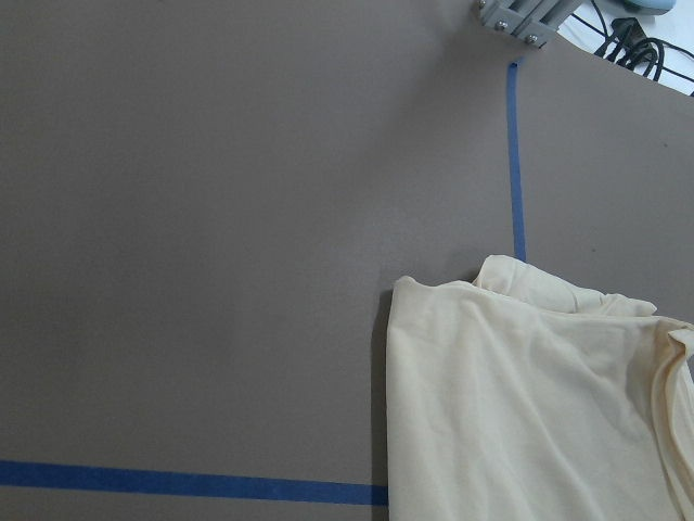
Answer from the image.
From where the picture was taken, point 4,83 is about 27cm away.
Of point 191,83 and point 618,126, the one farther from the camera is point 618,126.
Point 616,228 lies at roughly 41cm from the camera.
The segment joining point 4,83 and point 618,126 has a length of 47cm.
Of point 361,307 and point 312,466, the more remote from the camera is point 361,307.
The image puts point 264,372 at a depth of 27cm.
